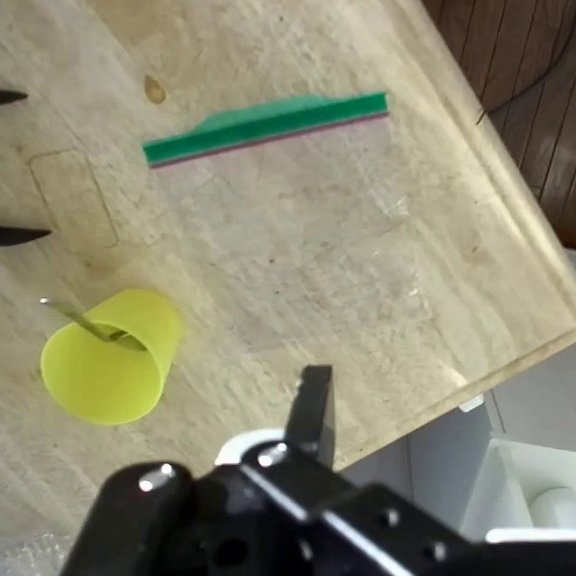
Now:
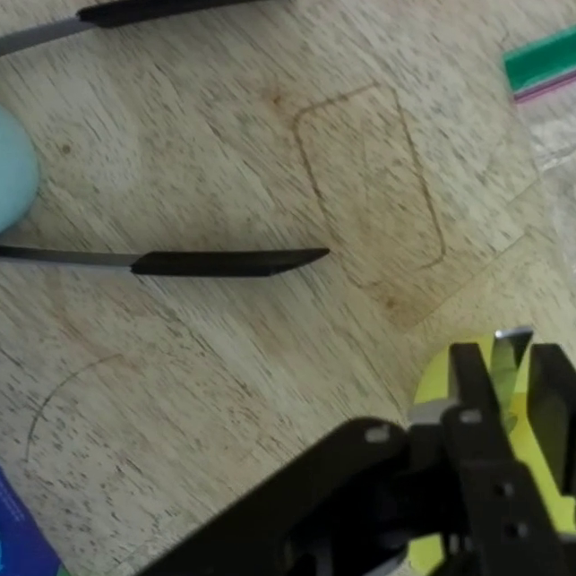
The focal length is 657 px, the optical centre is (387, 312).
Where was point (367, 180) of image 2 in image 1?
[72, 197]
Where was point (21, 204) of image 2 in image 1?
out of view
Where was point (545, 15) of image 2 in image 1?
[165, 126]
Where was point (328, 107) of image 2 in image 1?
[48, 156]
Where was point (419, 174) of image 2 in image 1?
[101, 198]
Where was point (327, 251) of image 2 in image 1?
[50, 232]
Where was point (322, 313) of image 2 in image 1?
[49, 265]
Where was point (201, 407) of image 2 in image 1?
out of view
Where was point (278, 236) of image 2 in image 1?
[22, 221]
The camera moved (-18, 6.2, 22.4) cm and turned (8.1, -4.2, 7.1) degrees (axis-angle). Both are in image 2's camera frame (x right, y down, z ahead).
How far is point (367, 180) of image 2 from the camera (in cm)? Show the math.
In image 1: (72, 197)
Lens distortion: small
Without the rotation = (72, 197) rotated by (-8.1, 4.2, -7.1) degrees = (127, 328)
Disparity in x = 127 - 367 = -240 px
Pixels from centre = 127 - 387 = -260 px
Depth = (focal length · move right - pixels from centre · move ahead) / disparity = (657 · (-18) - (-260) · 22.4) / (-240) = (-11826 - (-5824)) / (-240) = -6002 / (-240) = 25.0 cm
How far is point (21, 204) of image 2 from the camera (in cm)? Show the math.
In image 1: out of view, so can't triangulate
Estimated depth ≈ 24.3 cm
